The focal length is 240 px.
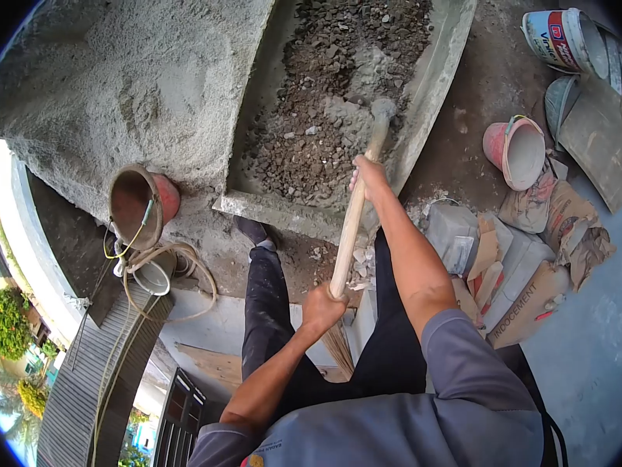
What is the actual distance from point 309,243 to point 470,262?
0.705 metres

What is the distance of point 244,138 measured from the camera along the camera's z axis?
65.9cm

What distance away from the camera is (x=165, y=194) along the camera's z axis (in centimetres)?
68.2

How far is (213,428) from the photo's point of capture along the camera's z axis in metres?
0.260

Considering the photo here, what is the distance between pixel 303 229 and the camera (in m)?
0.700

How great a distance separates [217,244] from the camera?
3.548 ft

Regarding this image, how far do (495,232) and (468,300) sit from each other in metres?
0.298

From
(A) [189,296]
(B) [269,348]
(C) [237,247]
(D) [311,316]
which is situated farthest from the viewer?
(A) [189,296]

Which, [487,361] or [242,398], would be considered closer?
[487,361]

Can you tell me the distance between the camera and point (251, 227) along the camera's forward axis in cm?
93.7

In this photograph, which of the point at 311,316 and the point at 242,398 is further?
the point at 311,316

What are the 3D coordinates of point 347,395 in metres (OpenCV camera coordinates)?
(0.075, 0.338, 0.414)

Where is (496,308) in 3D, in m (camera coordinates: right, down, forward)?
(0.985, 0.389, 0.935)

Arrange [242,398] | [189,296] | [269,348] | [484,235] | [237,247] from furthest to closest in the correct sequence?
[189,296] > [237,247] > [484,235] > [269,348] > [242,398]

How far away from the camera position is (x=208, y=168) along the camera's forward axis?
711 mm

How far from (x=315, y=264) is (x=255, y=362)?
67.1cm

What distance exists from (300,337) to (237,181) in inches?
20.23

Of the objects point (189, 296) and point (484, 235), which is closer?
point (484, 235)

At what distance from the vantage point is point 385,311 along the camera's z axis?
58.9 cm

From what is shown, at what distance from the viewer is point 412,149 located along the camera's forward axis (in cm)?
58.5

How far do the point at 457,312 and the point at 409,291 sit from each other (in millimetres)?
106

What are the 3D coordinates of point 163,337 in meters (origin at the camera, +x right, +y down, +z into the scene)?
(-1.348, 0.921, 1.708)

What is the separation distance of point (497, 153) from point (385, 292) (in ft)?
2.223
